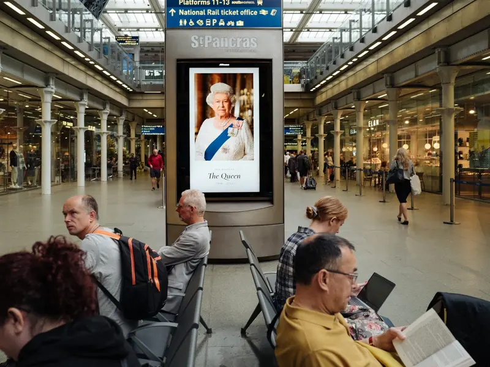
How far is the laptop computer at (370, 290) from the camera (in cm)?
318.2
